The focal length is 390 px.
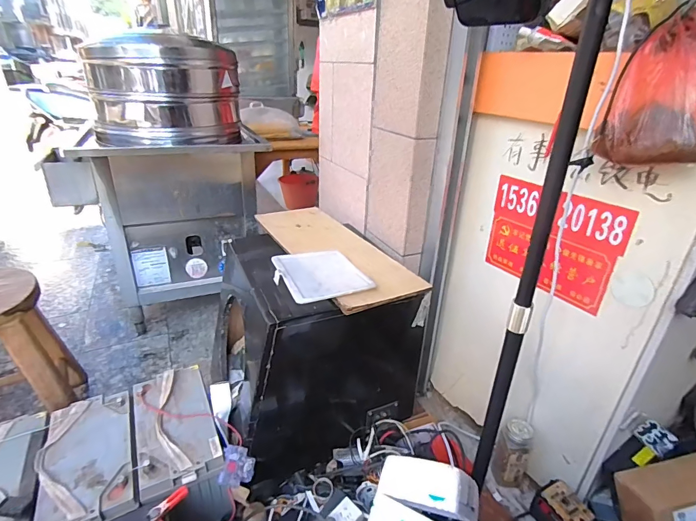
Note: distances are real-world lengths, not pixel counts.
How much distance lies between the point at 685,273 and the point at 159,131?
1.420 meters

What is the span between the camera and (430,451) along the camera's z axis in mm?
997

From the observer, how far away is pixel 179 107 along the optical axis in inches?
51.19

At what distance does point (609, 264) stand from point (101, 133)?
1.499 meters

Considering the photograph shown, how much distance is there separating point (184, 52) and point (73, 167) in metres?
0.505

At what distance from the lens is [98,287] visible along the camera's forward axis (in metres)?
1.775

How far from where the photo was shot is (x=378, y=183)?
1.090 meters

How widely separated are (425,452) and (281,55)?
2.477m

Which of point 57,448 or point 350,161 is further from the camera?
point 350,161

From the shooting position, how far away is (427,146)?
3.002 ft

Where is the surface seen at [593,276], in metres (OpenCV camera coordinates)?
(0.486, 0.032, 0.776)

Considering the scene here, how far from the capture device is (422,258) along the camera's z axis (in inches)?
41.32

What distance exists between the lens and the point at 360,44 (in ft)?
3.364

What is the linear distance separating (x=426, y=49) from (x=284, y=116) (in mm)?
1303

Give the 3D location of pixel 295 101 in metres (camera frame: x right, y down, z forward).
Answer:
(-0.324, -0.991, 2.434)

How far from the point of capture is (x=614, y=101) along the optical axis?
0.641 meters

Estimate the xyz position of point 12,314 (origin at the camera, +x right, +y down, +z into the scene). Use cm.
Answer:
(-77.5, 12.5, 90.3)

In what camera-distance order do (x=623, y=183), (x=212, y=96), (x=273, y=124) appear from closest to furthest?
(x=623, y=183)
(x=212, y=96)
(x=273, y=124)

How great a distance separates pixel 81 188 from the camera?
4.099 feet

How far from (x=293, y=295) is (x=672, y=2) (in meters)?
0.833

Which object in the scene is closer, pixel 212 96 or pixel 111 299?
pixel 212 96

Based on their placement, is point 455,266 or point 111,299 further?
point 111,299

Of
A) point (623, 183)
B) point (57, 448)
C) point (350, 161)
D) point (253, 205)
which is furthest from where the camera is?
point (253, 205)
